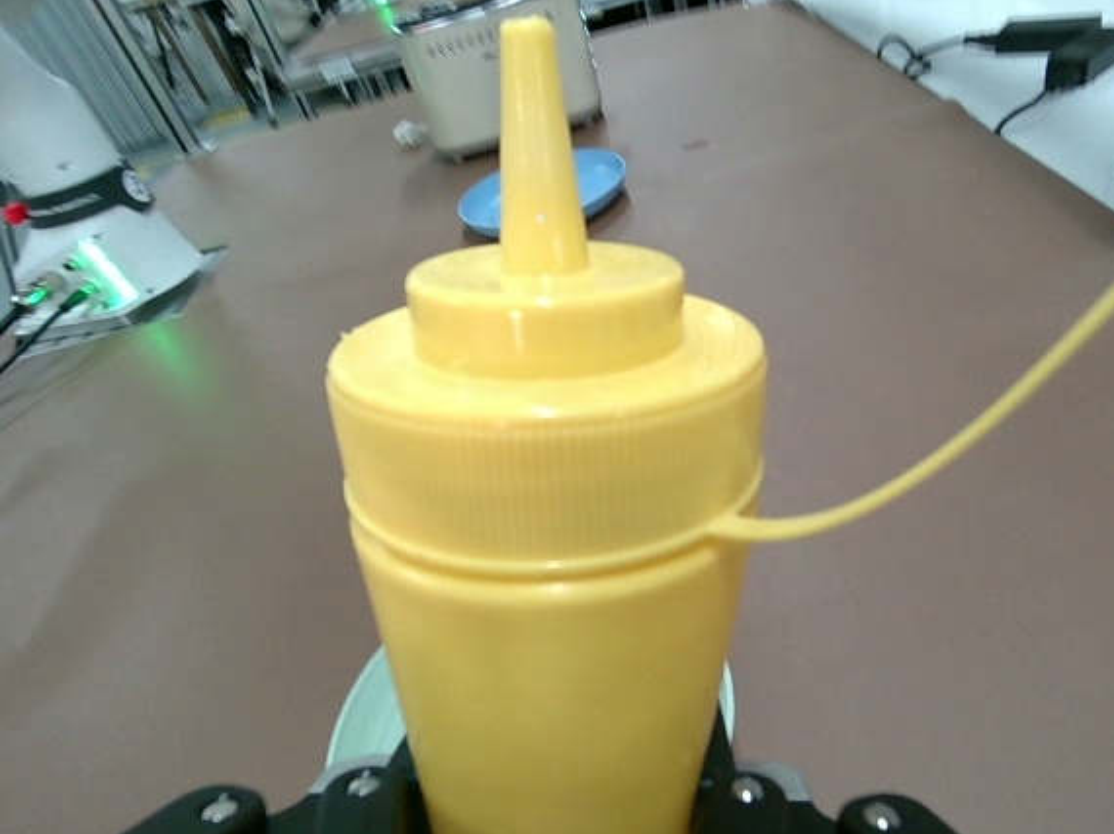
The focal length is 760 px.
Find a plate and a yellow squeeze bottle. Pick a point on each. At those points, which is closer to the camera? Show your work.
Plate: at (600, 166), depth ≈ 86.7 cm
Yellow squeeze bottle: at (550, 420), depth ≈ 7.4 cm
Depths: 7.4 < 86.7
Closer to the camera: yellow squeeze bottle
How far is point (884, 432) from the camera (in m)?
0.479
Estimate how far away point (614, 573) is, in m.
0.082
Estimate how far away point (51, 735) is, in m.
0.447
